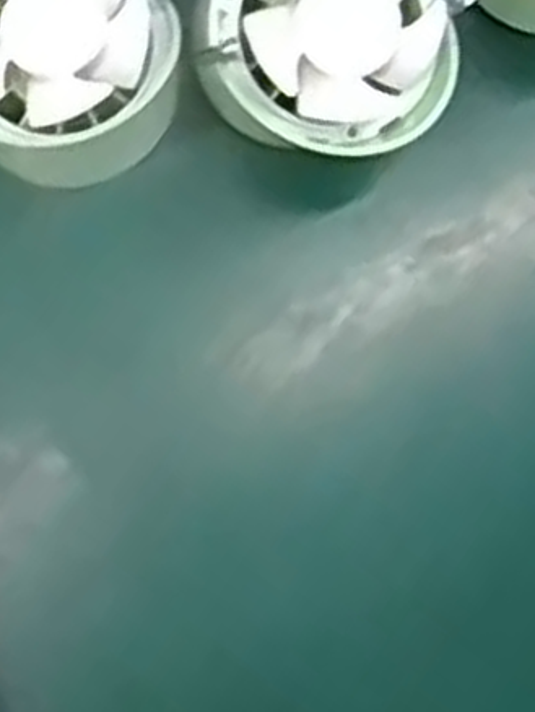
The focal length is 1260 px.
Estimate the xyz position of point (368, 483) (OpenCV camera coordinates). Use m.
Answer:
(0.043, 0.054, 0.573)

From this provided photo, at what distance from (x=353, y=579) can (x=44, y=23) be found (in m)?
0.340

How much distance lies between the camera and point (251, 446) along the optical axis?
57.2 cm

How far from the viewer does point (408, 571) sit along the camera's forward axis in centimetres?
57.1

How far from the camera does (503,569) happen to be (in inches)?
22.00

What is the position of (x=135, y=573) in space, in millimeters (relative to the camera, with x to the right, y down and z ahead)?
(-61, 98, 597)

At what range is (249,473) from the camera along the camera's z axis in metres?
0.581

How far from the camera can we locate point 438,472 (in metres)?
0.566

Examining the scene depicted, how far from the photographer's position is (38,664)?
59.2cm

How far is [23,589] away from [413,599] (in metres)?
0.175

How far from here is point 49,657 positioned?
1.945 ft

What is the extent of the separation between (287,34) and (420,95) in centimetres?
3.9

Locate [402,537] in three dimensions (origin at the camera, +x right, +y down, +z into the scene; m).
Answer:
(0.058, 0.077, 0.573)

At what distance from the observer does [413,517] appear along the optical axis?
57.1cm

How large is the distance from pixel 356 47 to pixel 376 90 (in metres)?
0.012

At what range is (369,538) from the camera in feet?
1.889

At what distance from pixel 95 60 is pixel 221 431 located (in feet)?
0.956
